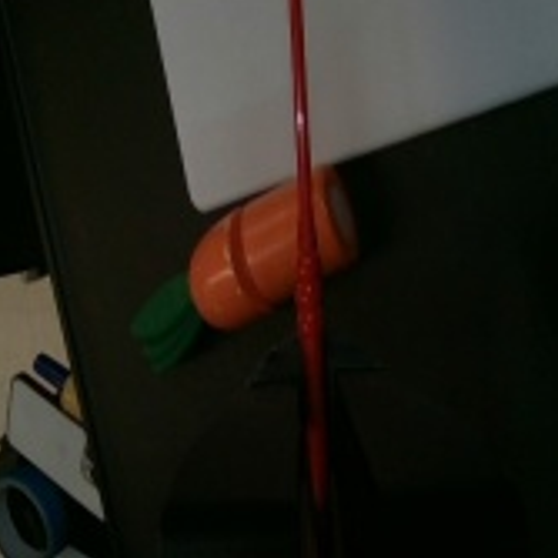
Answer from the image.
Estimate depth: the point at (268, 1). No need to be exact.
23 centimeters
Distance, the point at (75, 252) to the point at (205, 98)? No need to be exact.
11 centimeters
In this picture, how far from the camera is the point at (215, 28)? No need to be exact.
25 centimeters
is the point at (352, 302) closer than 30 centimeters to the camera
Yes
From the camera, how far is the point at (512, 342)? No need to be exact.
21 centimeters
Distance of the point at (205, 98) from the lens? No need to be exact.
25 centimeters
